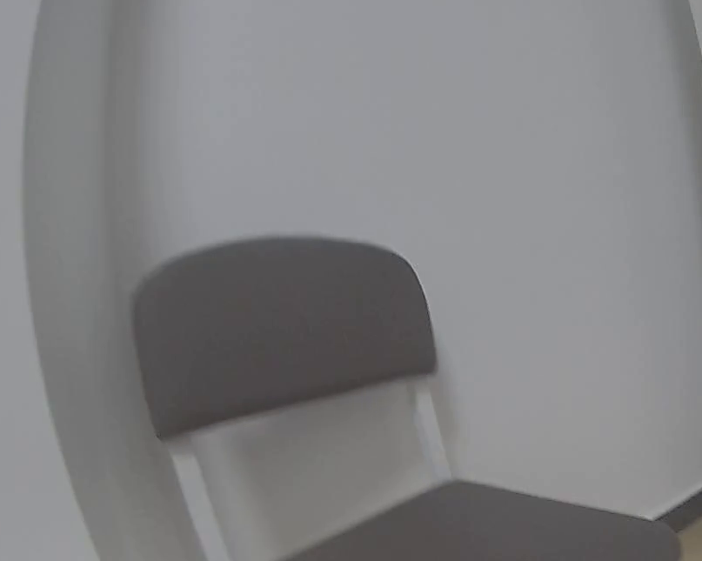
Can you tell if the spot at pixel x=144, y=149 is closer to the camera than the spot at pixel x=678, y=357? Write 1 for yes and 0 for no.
1
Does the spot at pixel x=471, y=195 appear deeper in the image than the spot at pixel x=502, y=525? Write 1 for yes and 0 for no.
1
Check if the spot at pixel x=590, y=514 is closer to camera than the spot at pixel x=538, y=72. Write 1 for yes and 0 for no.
1
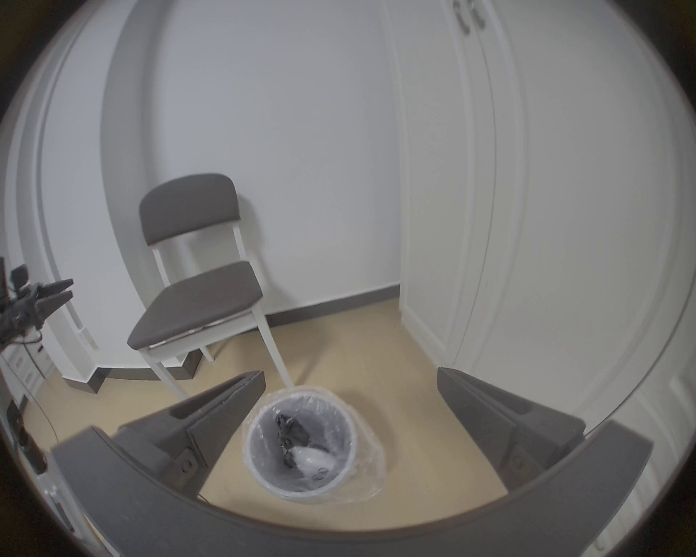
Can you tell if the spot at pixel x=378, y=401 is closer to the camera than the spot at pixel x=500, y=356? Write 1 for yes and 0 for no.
0
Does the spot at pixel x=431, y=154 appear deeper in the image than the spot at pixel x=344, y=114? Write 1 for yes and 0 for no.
0
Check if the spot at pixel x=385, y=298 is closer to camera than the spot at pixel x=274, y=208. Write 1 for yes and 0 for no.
0
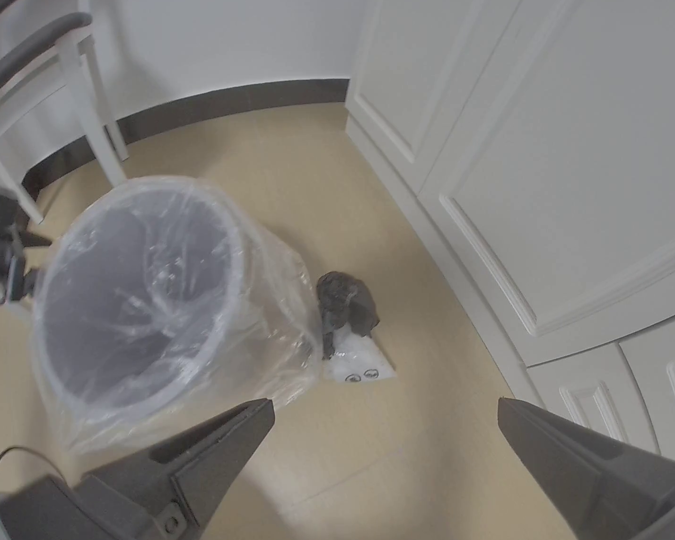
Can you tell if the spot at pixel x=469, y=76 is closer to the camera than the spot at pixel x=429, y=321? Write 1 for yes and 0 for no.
1
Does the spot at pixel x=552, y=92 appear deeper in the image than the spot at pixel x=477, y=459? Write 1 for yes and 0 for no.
0
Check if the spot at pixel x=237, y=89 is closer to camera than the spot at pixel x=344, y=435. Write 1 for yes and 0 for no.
0
